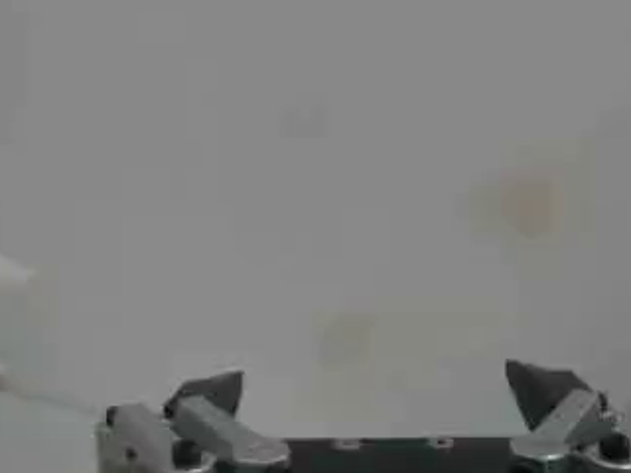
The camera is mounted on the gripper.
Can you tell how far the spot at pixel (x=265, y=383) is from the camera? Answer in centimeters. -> 68.9
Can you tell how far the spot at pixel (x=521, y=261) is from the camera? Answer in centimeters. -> 65.2
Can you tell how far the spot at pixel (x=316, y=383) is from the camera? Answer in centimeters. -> 68.3
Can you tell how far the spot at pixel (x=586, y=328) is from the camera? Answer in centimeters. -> 64.7
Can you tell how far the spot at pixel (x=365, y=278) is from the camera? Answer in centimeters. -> 67.2
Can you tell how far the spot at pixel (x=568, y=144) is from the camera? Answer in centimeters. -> 64.0
